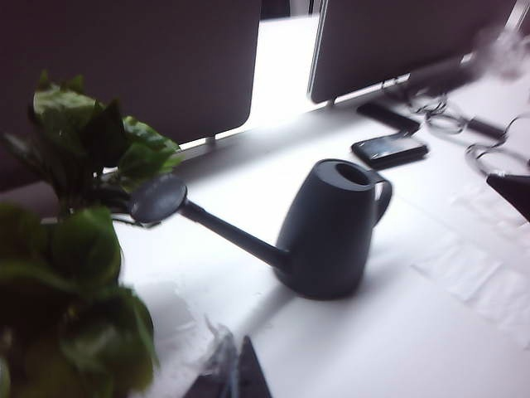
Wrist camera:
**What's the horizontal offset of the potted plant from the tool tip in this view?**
11.8cm left

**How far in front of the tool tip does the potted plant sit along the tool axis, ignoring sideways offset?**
10.7cm

